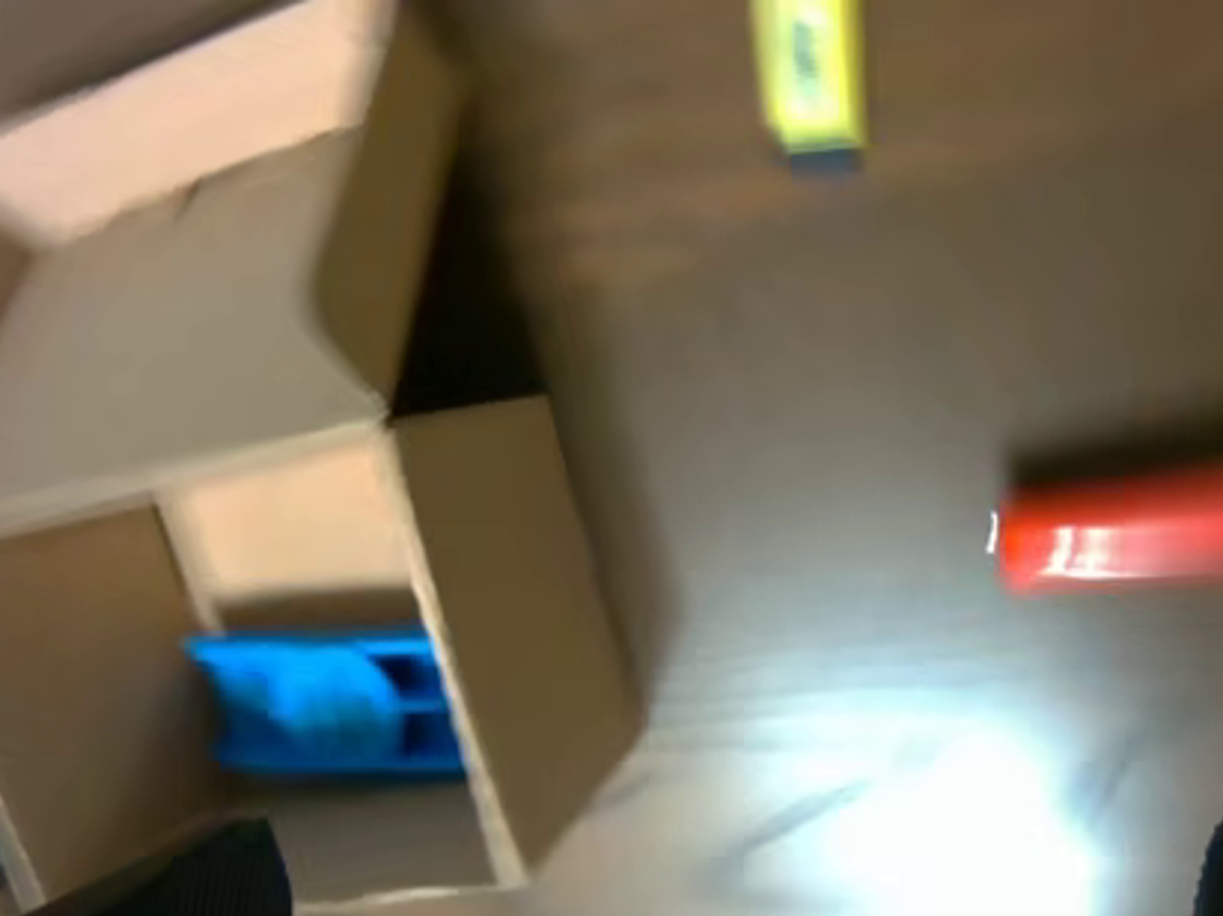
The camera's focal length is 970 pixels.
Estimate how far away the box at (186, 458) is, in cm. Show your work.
Actual size ≈ 26.1 cm
Edges: (85, 95), (313, 908)
Size in pixels = √((313 − 85)² + (908 − 95)²) = 844 px
Distance from the camera = focal length × actual size / size in pixels = 970 × 26.1 / 844 = 30.0 cm
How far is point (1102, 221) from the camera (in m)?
0.285
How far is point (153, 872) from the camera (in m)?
0.078
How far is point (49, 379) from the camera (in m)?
0.320
